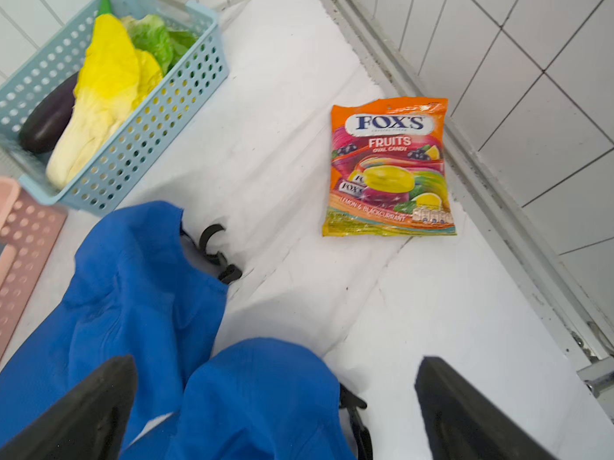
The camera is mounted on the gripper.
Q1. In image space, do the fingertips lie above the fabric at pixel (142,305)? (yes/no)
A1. no

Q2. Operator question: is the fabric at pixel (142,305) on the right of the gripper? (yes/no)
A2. no

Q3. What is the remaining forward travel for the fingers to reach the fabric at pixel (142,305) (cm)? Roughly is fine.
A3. 11

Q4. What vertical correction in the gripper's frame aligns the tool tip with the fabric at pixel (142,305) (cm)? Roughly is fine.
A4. 9 down

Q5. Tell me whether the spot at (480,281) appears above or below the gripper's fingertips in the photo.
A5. above

